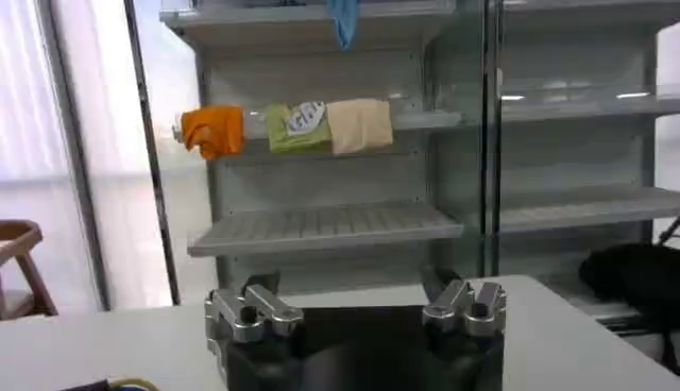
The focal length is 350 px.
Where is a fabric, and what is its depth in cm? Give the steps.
Location: (359, 121)
Endpoints: (330, 129), (390, 121)
Size in the image = sqrt((390 - 330)^2 + (129 - 121)^2) = 61 px
Real size: about 18.7 cm
Distance from the camera = focal length * real size / size in the image = 350 * 18.7 / 61 = 107.3 cm
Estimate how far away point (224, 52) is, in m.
1.39
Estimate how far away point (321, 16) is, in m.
1.07
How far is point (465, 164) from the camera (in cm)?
114.3
